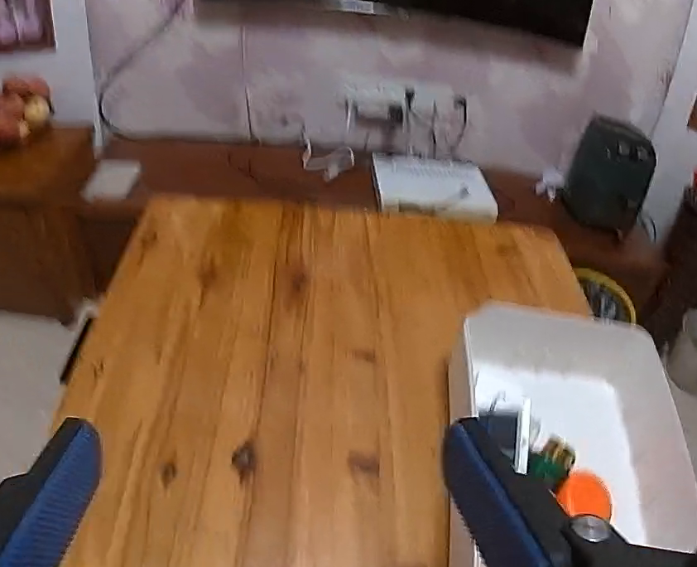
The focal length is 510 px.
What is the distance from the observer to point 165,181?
1296mm

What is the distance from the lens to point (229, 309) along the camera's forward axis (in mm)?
584

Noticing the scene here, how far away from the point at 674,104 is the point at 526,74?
1.730 feet

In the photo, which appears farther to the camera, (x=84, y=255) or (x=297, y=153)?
(x=297, y=153)

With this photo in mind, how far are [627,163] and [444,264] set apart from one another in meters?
0.914

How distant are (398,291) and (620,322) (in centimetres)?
94.3

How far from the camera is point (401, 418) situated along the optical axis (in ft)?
1.654

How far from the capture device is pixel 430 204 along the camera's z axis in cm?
128.7

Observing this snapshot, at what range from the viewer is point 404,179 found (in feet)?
4.474

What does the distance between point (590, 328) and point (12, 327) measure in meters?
1.479

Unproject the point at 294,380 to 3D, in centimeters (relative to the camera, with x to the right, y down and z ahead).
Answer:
(-5.5, 10.1, 52.2)

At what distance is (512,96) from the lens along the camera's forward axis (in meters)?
1.428

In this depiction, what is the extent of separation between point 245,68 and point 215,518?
1.281 m

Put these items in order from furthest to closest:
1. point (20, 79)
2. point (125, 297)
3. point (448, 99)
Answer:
point (448, 99) → point (20, 79) → point (125, 297)

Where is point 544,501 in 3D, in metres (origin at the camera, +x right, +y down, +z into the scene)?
(0.038, 0.040, 0.084)

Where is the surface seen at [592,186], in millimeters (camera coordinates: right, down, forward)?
(717, -275, 1344)

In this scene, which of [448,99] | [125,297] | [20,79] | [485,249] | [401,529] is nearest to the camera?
[401,529]

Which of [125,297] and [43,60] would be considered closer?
[125,297]

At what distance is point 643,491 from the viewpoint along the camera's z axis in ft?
1.479

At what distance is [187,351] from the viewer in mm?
527

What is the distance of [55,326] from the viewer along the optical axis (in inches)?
51.63

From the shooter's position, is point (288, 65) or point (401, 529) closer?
point (401, 529)

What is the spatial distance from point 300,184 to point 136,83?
60.4 centimetres
